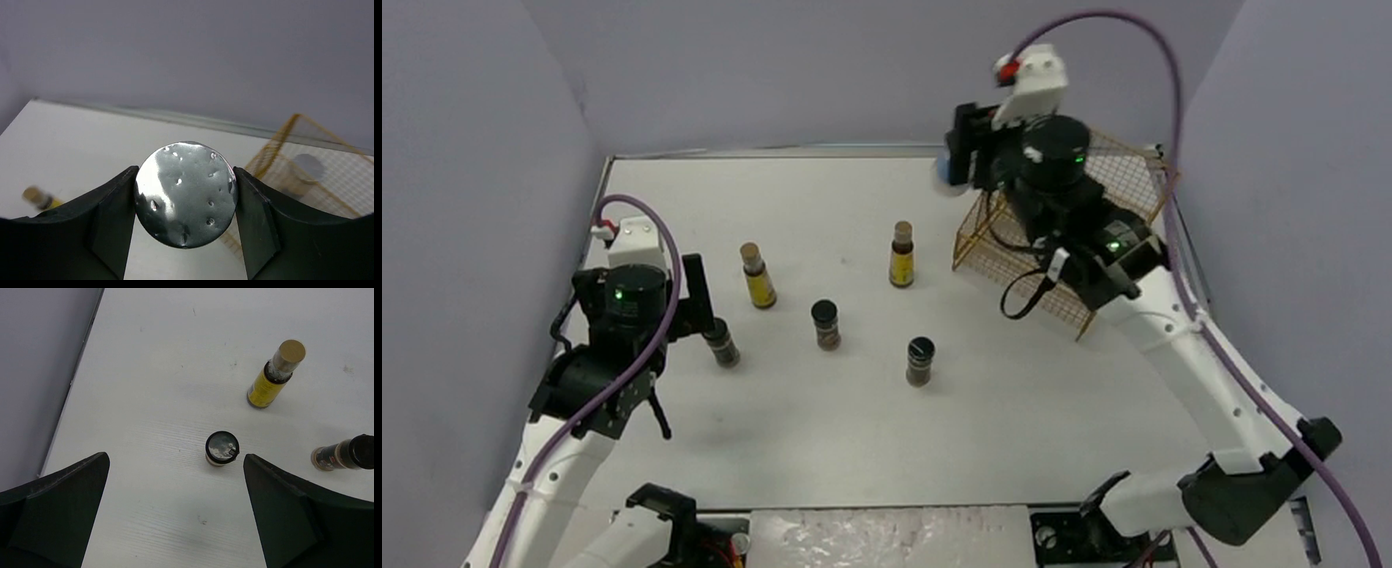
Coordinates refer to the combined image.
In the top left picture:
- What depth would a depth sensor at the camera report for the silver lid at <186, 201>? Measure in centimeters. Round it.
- 12cm
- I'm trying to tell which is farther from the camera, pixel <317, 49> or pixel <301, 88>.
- pixel <301, 88>
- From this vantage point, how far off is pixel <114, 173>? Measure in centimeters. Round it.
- 62cm
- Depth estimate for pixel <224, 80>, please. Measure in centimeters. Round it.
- 59cm
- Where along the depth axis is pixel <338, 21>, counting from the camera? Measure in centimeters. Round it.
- 42cm
